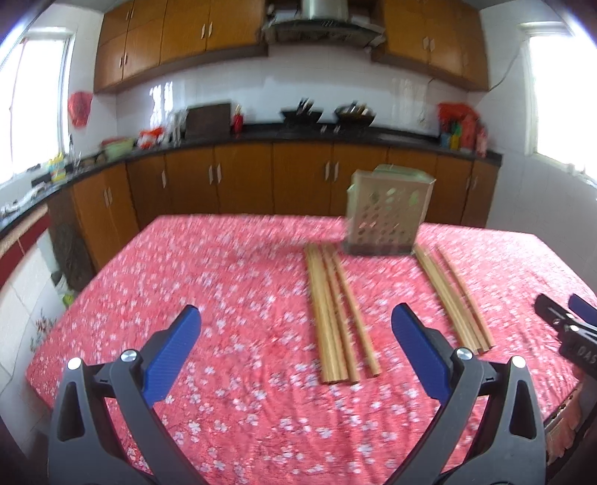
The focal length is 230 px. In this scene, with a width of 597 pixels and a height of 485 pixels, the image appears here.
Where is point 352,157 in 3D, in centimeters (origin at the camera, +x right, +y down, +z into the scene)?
(35.1, -54.9, 136.4)

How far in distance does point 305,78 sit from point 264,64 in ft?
1.22

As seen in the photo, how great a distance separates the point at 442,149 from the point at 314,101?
1097mm

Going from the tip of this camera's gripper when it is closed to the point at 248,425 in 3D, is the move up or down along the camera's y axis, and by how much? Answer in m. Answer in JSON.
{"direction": "down", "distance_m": 0.110}

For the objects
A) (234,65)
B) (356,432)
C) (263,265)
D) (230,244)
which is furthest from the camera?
(234,65)

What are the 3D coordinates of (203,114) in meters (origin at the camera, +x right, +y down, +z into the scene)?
(-0.807, -1.101, 1.615)

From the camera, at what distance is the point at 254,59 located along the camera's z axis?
1.46 m

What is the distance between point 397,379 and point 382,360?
0.03 meters

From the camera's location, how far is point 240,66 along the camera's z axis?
1480 millimetres

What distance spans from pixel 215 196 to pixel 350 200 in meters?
1.33

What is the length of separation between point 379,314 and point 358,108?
1.57m

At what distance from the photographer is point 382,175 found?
30.5 cm

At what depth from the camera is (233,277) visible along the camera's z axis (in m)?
0.31

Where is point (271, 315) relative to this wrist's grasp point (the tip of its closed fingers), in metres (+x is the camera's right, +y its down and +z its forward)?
(-0.030, 0.047, 0.120)

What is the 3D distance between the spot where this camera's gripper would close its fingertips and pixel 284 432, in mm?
113

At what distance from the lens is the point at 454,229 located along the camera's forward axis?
1.542 feet

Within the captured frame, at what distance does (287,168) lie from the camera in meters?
1.39

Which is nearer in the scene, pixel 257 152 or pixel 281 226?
pixel 281 226

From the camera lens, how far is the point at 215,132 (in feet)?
5.52

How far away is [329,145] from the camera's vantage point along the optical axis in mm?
1325

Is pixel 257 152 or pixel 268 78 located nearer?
pixel 257 152

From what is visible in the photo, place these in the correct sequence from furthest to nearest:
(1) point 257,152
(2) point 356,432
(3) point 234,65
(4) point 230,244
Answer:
(3) point 234,65 > (1) point 257,152 > (4) point 230,244 > (2) point 356,432

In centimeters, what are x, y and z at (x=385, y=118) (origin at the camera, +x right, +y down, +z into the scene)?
(78.1, -111.3, 171.4)

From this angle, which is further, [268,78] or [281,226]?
[268,78]

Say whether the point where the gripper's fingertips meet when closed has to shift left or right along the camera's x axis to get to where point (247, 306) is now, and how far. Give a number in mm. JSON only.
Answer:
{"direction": "left", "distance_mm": 60}

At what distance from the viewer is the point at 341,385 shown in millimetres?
173

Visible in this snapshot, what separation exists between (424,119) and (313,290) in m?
2.20
